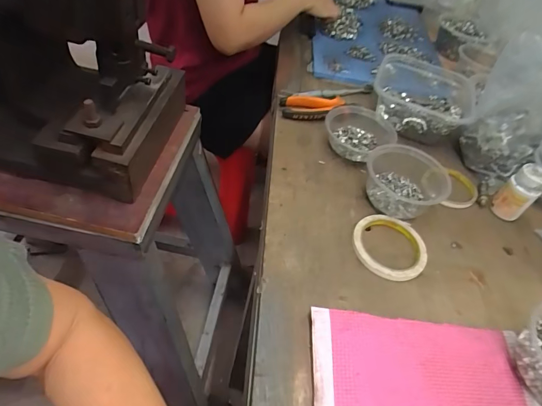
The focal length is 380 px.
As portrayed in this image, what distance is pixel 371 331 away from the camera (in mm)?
415

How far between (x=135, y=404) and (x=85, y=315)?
90 millimetres

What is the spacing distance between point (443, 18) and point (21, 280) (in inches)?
38.97

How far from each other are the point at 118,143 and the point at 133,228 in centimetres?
11.3

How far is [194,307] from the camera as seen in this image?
117.0cm

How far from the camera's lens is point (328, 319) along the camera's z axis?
411mm

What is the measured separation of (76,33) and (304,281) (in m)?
0.370

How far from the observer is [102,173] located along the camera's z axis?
1.661ft

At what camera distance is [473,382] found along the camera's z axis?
399 millimetres

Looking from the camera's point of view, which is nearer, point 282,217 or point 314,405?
point 314,405

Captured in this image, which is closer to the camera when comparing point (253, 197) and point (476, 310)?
point (476, 310)

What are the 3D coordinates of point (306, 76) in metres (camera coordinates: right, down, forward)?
(0.070, -0.253, 0.754)

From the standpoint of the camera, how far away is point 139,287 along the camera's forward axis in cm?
60.2

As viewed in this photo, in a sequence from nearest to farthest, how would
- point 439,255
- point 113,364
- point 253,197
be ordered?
point 113,364 → point 439,255 → point 253,197

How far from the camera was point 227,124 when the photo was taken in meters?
0.965

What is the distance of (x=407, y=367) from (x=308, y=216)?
0.698 feet

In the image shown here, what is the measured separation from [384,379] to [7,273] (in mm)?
344

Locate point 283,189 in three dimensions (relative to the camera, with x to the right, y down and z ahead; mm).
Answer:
(19, -20, 552)

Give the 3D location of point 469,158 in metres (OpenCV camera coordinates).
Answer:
(0.332, -0.075, 0.635)

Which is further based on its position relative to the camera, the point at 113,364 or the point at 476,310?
the point at 476,310

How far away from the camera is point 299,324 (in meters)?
0.417

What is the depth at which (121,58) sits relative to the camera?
1.592 feet

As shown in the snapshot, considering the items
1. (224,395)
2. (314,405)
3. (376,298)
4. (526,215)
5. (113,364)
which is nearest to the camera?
(113,364)
